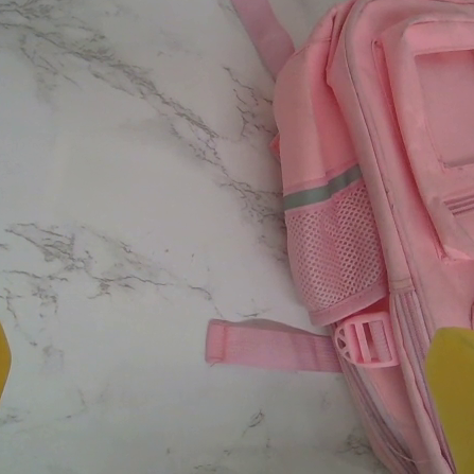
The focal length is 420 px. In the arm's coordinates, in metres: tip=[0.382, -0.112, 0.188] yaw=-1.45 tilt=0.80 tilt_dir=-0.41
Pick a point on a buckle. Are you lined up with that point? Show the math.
Buckle: pixel (367, 340)
Where the gripper would land if it went straight down: (86, 334)
Error right in the picture ≈ 0.163 m
Error up in the picture ≈ -0.005 m
Picture right, in the arm's axes = (cos(yaw), sin(yaw)) = (cos(-1.45), sin(-1.45)) = (0.121, -0.993)
Picture up, in the arm's axes = (-sin(yaw), cos(yaw)) = (0.993, 0.121)
Move = error right × picture right + error up × picture up = 0.163 × (0.121, -0.993) + (-0.005) × (0.993, 0.121) = (0.015, -0.162) m
New position = tip + move = (0.382, -0.112) + (0.015, -0.162) = (0.397, -0.274) m
Distance to move = √(0.015² + (-0.162)²) = 0.163 m
Lined up (within 0.02 m)? 0.163 ≥ 0.02, so no
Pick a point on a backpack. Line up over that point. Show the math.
Backpack: pixel (427, 177)
Where the gripper would land if it went straight down: (86, 334)
Error right in the picture ≈ 0.165 m
Error up in the picture ≈ 0.088 m
Picture right, in the arm's axes = (cos(yaw), sin(yaw)) = (cos(-1.45), sin(-1.45)) = (0.121, -0.993)
Picture up, in the arm's axes = (-sin(yaw), cos(yaw)) = (0.993, 0.121)
Move = error right × picture right + error up × picture up = 0.165 × (0.121, -0.993) + 0.088 × (0.993, 0.121) = (0.107, -0.153) m
New position = tip + move = (0.382, -0.112) + (0.107, -0.153) = (0.489, -0.265) m
Distance to move = √(0.107² + (-0.153)²) = 0.187 m
Lined up to begin with (within 0.02 m)? 0.187 ≥ 0.02, so no
